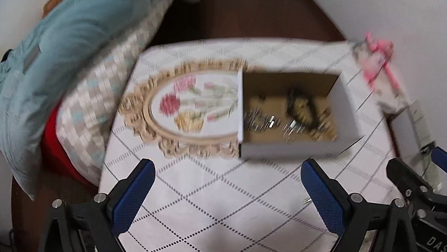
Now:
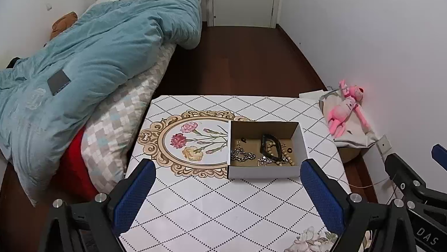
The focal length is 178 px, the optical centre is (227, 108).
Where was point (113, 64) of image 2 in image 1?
[89, 21]
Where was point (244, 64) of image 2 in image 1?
[255, 15]
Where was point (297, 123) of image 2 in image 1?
[338, 73]
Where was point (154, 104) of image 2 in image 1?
[141, 61]
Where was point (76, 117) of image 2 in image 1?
[46, 93]
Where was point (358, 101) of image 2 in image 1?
[387, 58]
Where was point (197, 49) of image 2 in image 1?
[201, 5]
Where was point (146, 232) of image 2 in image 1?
[131, 237]
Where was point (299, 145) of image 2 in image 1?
[341, 105]
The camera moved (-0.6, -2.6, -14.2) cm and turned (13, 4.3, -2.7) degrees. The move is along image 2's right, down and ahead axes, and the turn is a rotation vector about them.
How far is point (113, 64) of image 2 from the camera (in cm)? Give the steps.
In image 1: (89, 21)
Lens distortion: too large to triangulate
Depth ≈ 46.1 cm
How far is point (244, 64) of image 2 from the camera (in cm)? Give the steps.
In image 1: (255, 15)
Lens distortion: too large to triangulate
Depth ≈ 151.9 cm
